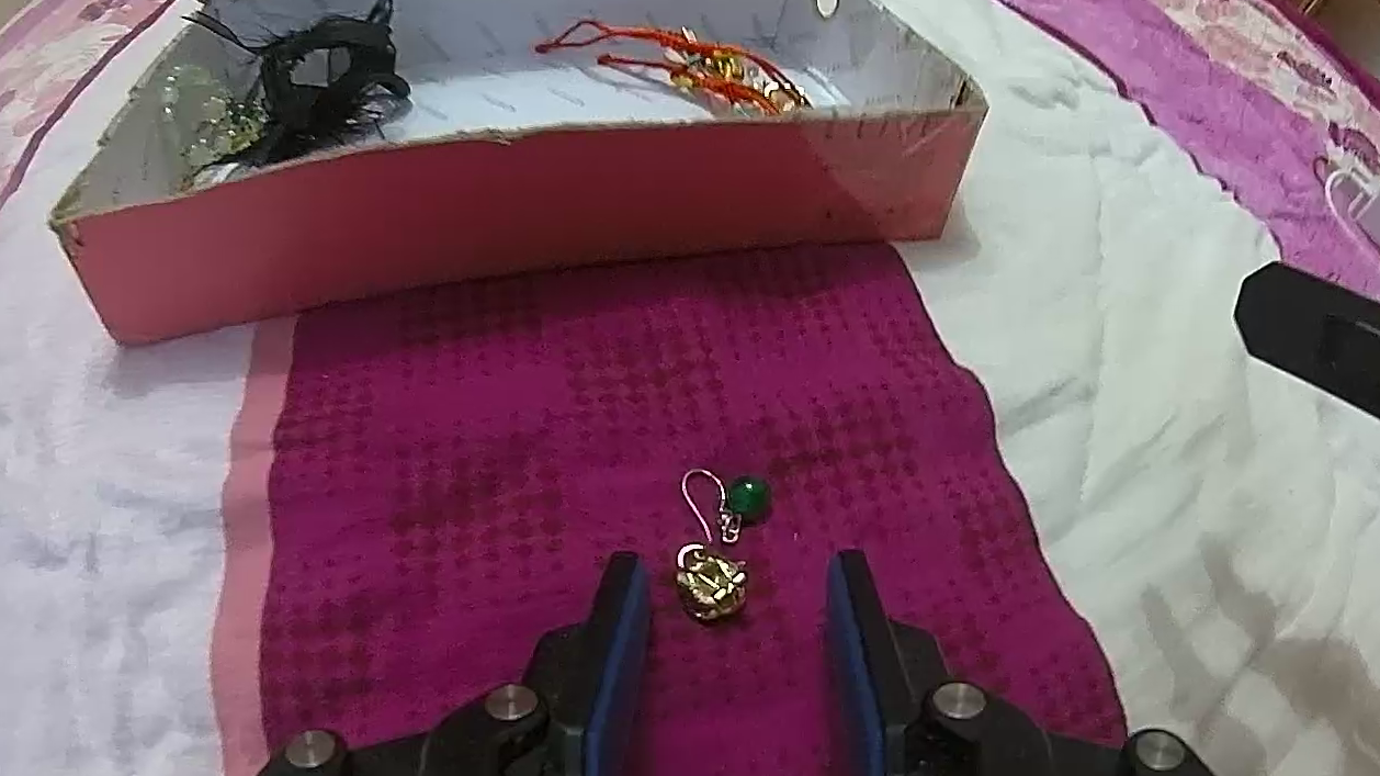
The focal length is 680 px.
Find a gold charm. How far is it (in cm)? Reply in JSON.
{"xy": [710, 583], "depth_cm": 12.6}
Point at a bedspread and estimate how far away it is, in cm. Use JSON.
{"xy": [1270, 618], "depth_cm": 13.9}
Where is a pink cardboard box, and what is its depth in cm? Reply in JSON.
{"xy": [515, 157], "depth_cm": 13.6}
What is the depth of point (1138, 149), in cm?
30.9
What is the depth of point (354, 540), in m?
0.12
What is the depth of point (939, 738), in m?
0.07
